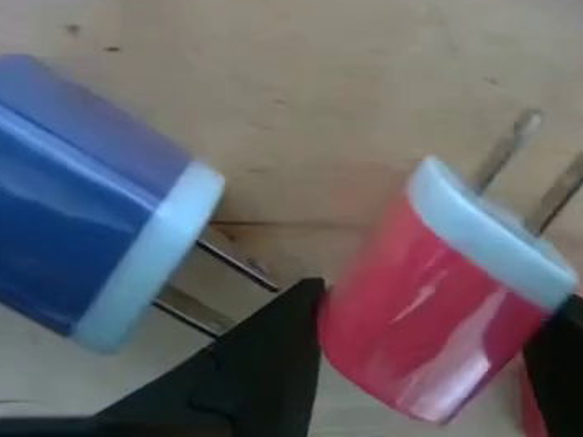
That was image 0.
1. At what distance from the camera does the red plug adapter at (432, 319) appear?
The red plug adapter at (432, 319) appears at a camera distance of 79 mm.
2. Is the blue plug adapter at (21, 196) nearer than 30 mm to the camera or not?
no
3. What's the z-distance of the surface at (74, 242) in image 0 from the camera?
The distance from the camera to the surface at (74, 242) in image 0 is 72 mm.
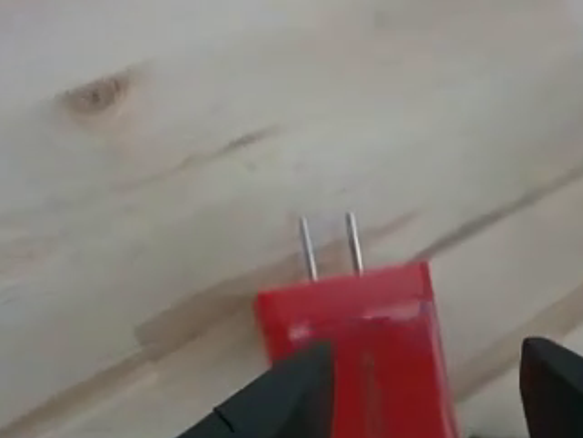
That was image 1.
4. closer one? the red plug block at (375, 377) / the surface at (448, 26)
Of the red plug block at (375, 377) and the surface at (448, 26), the shallower in depth is the red plug block at (375, 377).
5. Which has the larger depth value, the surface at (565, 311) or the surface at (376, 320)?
Ranking the surface at (565, 311) and the surface at (376, 320) by depth, the farther comes out as the surface at (565, 311).
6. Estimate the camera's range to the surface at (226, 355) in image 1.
From the lens, the surface at (226, 355) in image 1 is about 168 mm away.
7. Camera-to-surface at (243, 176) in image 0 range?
The surface at (243, 176) in image 0 is at a depth of 99 mm.
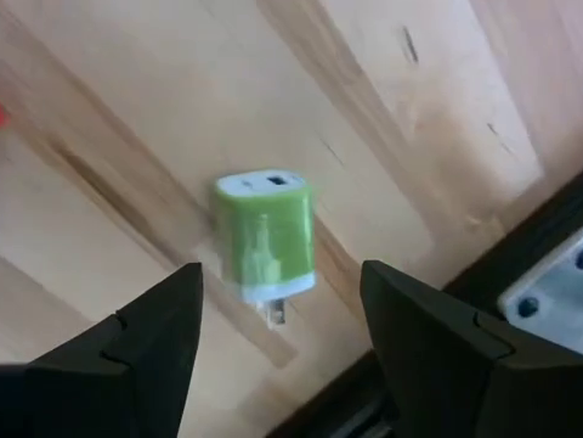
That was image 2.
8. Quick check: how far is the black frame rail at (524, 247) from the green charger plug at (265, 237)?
The real-world distance between the black frame rail at (524, 247) and the green charger plug at (265, 237) is approximately 122 mm.
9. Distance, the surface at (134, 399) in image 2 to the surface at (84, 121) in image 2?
A string stretched from the surface at (134, 399) in image 2 to the surface at (84, 121) in image 2 would measure 90 mm.
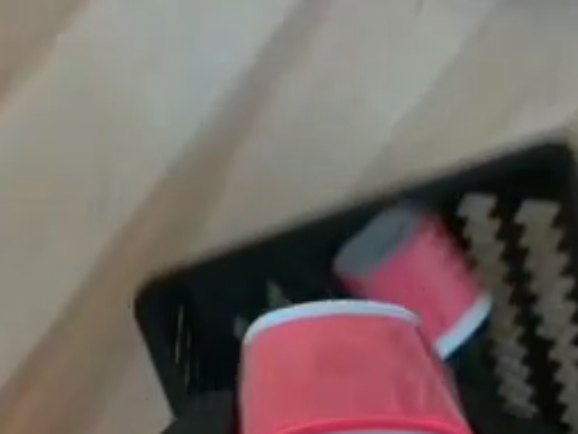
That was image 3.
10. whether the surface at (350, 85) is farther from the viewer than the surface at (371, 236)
yes
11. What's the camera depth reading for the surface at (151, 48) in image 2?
The surface at (151, 48) in image 2 lies at roughly 115 mm from the camera.
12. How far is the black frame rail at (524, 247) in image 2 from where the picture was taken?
Judging by eye, the black frame rail at (524, 247) in image 2 is 179 mm from the camera.
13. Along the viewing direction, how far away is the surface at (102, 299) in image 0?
The surface at (102, 299) in image 0 lies at roughly 74 mm from the camera.
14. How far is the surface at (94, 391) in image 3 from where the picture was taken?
Judging by eye, the surface at (94, 391) in image 3 is 214 mm from the camera.
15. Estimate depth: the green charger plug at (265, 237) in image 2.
The green charger plug at (265, 237) in image 2 has a depth from the camera of 121 mm.
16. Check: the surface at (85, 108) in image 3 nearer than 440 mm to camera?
yes
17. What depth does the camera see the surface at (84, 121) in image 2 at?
The estimated depth of the surface at (84, 121) in image 2 from the camera is 116 mm.
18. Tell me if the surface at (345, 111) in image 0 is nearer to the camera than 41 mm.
no
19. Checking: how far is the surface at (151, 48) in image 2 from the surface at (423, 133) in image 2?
The surface at (151, 48) in image 2 and the surface at (423, 133) in image 2 sit about 102 mm from each other.
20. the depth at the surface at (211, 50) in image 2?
From the lens, the surface at (211, 50) in image 2 is about 121 mm away.
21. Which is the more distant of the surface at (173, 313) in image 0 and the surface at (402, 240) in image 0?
Given the surface at (173, 313) in image 0 and the surface at (402, 240) in image 0, the farther one from the lens is the surface at (173, 313) in image 0.
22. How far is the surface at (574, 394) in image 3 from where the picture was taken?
The z-distance from the camera to the surface at (574, 394) in image 3 is 205 mm.
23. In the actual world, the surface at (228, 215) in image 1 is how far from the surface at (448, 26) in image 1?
The distance from the surface at (228, 215) in image 1 to the surface at (448, 26) in image 1 is 94 mm.
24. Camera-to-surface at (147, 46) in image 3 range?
In camera coordinates, the surface at (147, 46) in image 3 has a depth of 203 mm.
